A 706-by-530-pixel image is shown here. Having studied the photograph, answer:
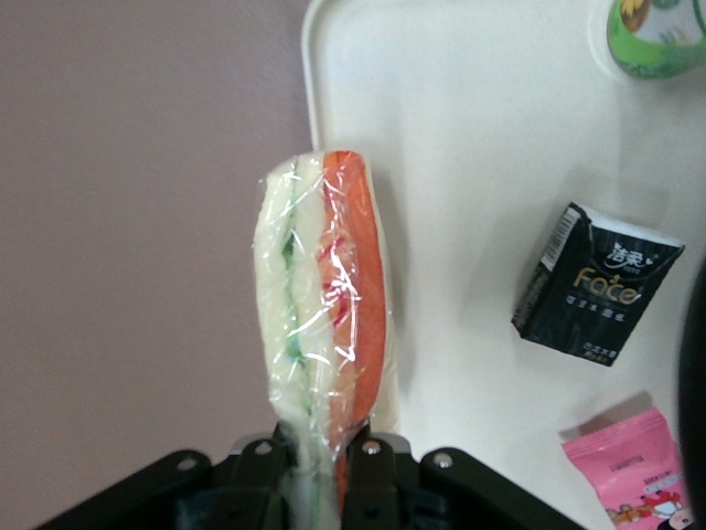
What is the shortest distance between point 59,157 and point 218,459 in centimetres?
21.6

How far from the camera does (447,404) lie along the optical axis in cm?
26.5

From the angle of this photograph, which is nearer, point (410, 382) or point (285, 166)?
point (285, 166)

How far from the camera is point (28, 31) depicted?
0.218m

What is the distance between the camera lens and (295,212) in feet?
0.542

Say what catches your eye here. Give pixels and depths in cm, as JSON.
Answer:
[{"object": "green-rimmed cup", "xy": [650, 39], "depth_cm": 17.8}]

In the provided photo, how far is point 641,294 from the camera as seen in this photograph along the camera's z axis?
0.206 m

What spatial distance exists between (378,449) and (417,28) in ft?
0.616

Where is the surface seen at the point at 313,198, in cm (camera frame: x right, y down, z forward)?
(-1.7, -2.6, 16.7)

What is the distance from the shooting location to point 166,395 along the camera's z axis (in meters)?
0.280

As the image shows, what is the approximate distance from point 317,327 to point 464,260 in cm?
12.3

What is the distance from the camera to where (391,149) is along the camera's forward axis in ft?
0.725

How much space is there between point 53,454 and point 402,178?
31.3 cm

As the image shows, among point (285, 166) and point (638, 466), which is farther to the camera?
point (638, 466)

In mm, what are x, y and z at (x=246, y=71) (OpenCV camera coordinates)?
(-57, -99, 216)

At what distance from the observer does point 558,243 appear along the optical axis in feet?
0.693

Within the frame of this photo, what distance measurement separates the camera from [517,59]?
0.668 feet

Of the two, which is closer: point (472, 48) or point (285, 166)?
point (285, 166)
